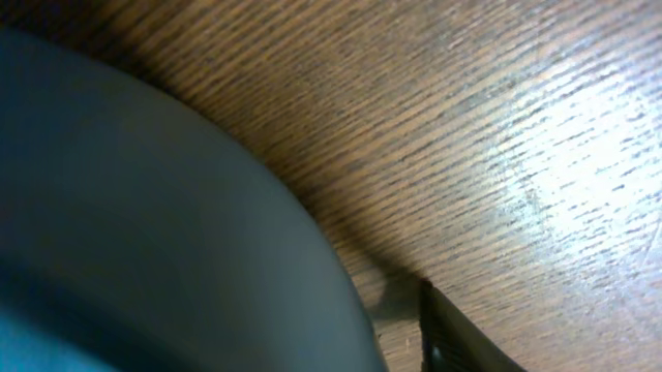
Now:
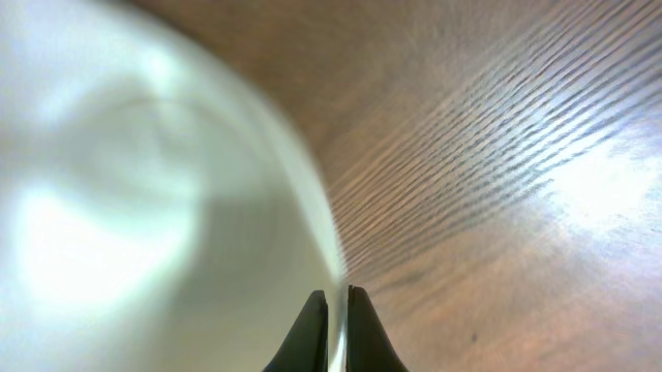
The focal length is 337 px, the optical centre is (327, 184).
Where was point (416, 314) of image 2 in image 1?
out of view
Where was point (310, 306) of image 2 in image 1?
on the gripper
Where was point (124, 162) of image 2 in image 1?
out of view
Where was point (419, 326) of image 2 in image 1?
out of view
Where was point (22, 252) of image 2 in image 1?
out of view
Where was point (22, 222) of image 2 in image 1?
out of view
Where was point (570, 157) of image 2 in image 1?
out of view
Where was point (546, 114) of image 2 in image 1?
out of view
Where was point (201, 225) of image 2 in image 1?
out of view
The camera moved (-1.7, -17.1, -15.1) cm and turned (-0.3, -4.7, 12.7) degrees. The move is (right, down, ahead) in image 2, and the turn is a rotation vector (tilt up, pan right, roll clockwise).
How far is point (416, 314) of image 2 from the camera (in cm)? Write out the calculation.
Same point in image 1: out of view, so can't triangulate
Depth by eye ≈ 19.0 cm
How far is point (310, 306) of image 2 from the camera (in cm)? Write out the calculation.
Same point in image 1: it moves with the camera, so can't triangulate
Depth by eye ≈ 8.1 cm
